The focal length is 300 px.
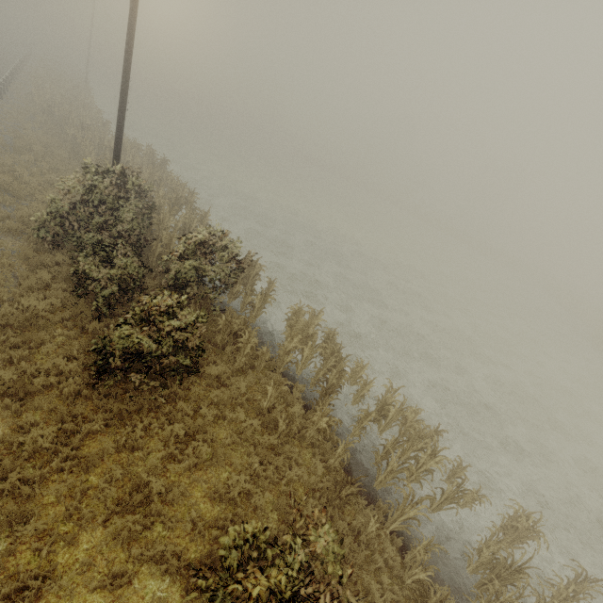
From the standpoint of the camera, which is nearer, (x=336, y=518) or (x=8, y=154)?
(x=336, y=518)

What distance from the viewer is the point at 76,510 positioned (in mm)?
5973

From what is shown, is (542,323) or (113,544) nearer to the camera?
(113,544)

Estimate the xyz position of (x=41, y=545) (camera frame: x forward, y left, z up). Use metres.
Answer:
(5.25, 4.52, -4.25)

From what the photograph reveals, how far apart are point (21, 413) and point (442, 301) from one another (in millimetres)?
26597

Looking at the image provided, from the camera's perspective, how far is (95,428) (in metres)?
7.03

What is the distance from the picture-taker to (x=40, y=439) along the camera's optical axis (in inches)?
248

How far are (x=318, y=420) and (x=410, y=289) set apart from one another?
62.2 ft

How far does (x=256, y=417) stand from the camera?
925 centimetres

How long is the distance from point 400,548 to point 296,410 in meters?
4.31

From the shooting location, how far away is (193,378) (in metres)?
8.88

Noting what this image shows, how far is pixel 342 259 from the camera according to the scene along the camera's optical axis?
973 inches

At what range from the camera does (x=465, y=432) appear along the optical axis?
12695 millimetres

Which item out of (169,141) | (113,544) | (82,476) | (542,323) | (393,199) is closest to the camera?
(113,544)

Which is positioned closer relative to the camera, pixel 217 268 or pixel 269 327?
pixel 217 268

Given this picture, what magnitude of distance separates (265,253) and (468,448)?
15.0 m

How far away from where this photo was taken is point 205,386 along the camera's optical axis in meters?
9.48

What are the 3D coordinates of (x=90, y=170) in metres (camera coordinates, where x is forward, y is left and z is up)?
(11.10, 7.75, 4.84)

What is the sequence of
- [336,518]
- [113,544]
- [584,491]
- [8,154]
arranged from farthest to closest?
[8,154] → [584,491] → [336,518] → [113,544]

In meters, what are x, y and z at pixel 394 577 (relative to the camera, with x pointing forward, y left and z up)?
(7.10, -2.18, -6.49)
